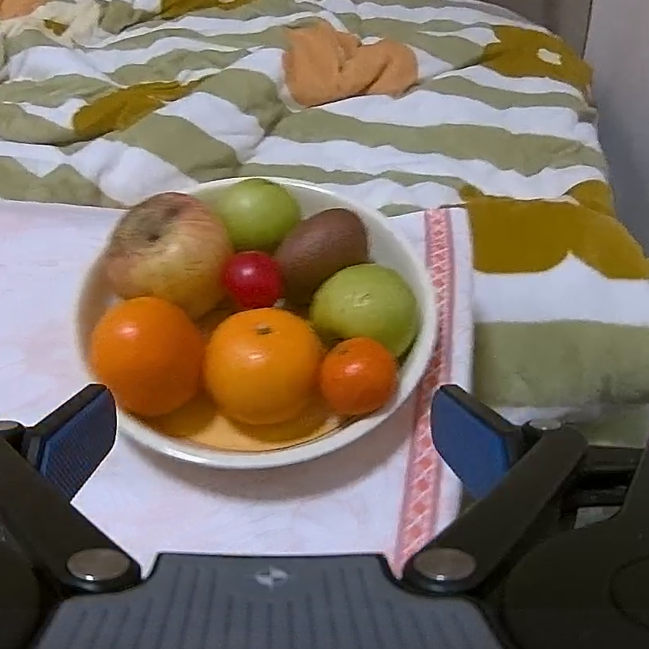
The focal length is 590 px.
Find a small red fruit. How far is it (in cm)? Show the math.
Position in the image: (254, 279)
Edge pixels: (224, 284), (281, 276)
Size in pixels = √((281 − 224)² + (284 − 276)²) = 58 px
True size ≈ 3.0 cm
Distance from the camera = focal length × true size / size in pixels = 590 × 3.0 / 58 = 30.5 cm
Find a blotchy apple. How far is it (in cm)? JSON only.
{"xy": [171, 247], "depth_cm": 30.2}
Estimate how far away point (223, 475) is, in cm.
28.0
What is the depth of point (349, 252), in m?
0.322
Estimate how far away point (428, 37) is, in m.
0.931
